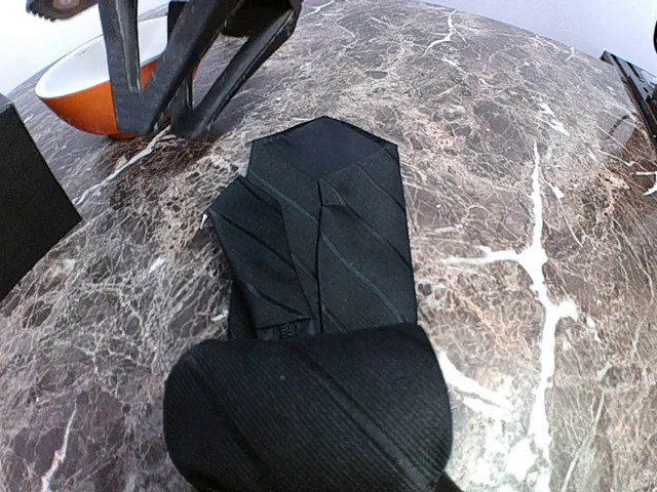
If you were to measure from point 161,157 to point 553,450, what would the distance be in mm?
233

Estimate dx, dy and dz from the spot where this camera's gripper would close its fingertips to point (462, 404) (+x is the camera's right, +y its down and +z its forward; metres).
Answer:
(0.045, -0.002, 0.010)

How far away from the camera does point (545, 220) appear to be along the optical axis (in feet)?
0.491

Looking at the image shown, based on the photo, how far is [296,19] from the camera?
5.87 inches

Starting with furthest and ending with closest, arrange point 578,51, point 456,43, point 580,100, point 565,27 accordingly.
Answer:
1. point 565,27
2. point 578,51
3. point 456,43
4. point 580,100

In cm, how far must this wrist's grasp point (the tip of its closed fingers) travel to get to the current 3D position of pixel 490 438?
5.4

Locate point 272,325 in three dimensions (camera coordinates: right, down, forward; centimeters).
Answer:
(-1.6, 2.6, 11.7)

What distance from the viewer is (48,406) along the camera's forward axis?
10.0cm

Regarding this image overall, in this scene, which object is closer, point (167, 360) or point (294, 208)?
point (167, 360)

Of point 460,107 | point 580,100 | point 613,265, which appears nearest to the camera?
point 613,265

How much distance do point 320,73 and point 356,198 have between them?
0.142m

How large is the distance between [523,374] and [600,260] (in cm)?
7.9

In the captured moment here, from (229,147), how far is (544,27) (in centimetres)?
53.8

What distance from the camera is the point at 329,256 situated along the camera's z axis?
13.4 centimetres

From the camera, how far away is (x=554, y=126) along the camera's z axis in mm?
204

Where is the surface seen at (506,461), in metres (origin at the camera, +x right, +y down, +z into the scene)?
(0.061, 0.070, 0.089)

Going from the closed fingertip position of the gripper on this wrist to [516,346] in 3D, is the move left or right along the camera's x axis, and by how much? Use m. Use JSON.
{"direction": "right", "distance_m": 0.071}

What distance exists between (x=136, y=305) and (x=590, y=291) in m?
0.196

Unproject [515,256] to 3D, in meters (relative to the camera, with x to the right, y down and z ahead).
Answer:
(0.086, 0.004, 0.138)

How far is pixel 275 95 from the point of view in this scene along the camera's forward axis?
222 millimetres

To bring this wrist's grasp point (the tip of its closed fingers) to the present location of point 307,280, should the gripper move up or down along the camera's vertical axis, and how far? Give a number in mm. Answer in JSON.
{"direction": "up", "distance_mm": 42}

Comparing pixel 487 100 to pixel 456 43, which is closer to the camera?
pixel 487 100

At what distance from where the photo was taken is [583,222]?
0.149 m

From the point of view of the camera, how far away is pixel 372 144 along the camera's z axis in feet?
0.584

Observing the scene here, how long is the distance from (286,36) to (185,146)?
8.7cm

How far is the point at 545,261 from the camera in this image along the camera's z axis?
0.443 ft

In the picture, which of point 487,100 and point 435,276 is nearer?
point 435,276
